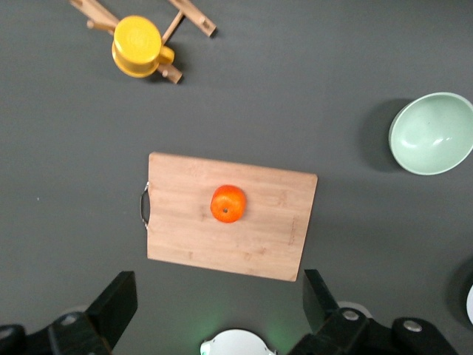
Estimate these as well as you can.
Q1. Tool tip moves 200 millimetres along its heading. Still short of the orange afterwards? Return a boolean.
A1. true

